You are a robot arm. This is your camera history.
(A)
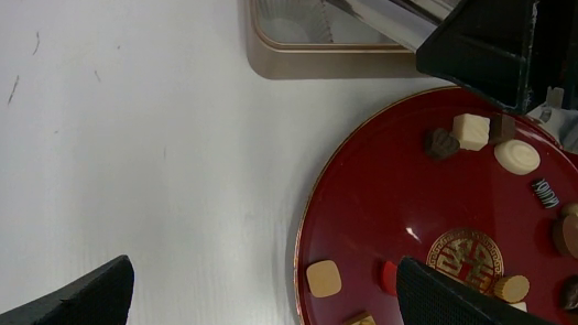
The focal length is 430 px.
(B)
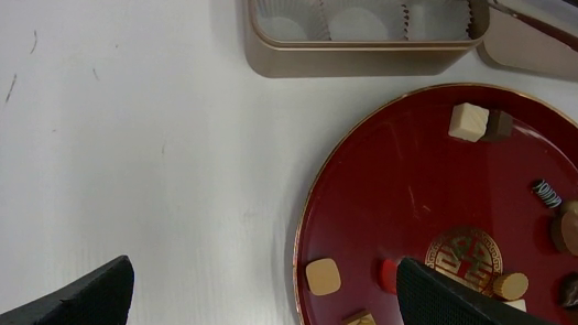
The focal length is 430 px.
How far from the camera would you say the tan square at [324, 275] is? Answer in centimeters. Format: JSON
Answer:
{"answer_cm": 34.0}
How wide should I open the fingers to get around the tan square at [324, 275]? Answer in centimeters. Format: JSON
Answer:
{"answer_cm": 2.5}
